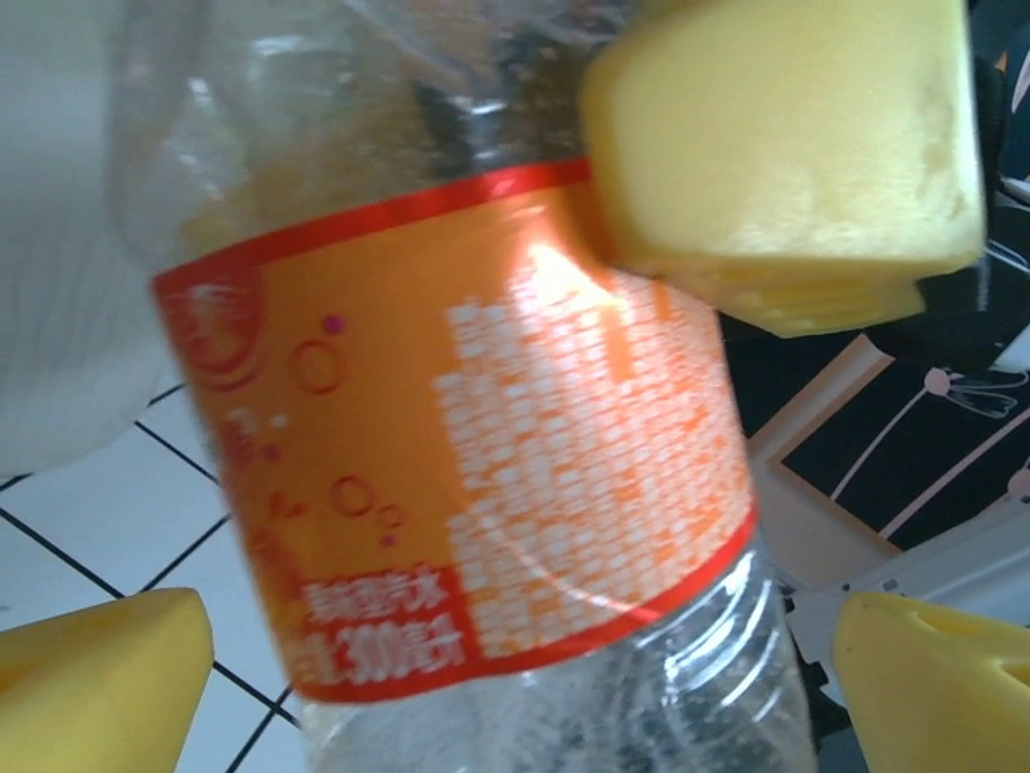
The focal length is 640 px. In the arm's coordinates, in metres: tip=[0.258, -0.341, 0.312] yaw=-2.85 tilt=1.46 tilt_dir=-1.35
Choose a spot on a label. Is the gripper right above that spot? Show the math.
Label: pixel (531, 322)
Where the gripper would land: (521, 622)
Error right in the picture: about -0.027 m
Error up in the picture: about -0.012 m, after correcting for the viewing angle (in raw pixels, the point is above the landing spot)
Picture right, in the arm's axes = (cos(yaw), sin(yaw)) = (cos(-2.85), sin(-2.85)) = (-0.958, -0.287)
Picture up, in the arm's axes = (-sin(yaw), cos(yaw)) = (0.287, -0.958)
Move = error right * picture right + error up * picture up = -0.027 * (-0.958, -0.287) + (-0.012) * (0.287, -0.958) = (0.022, 0.019) m
Goal = tip + move = (0.258, -0.341) + (0.022, 0.019) = (0.280, -0.322) m
Length of the move = sqrt(0.022^2 + 0.019^2) = 0.029 m
Lined up (within 0.02 m)? 0.029 >= 0.02, so no
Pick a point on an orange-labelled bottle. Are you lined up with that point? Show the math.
Orange-labelled bottle: pixel (483, 467)
Where the gripper would land: (521, 622)
Error right in the picture: about -0.026 m
Error up in the picture: about -0.017 m, after correcting for the viewing angle (in raw pixels, the point is above the landing spot)
Picture right, in the arm's axes = (cos(yaw), sin(yaw)) = (cos(-2.85), sin(-2.85)) = (-0.958, -0.287)
Picture up, in the arm's axes = (-sin(yaw), cos(yaw)) = (0.287, -0.958)
Move = error right * picture right + error up * picture up = -0.026 * (-0.958, -0.287) + (-0.017) * (0.287, -0.958) = (0.020, 0.024) m
Goal = tip + move = (0.258, -0.341) + (0.020, 0.024) = (0.278, -0.317) m
Length of the move = sqrt(0.020^2 + 0.024^2) = 0.031 m
Lined up (within 0.02 m)? 0.031 >= 0.02, so no
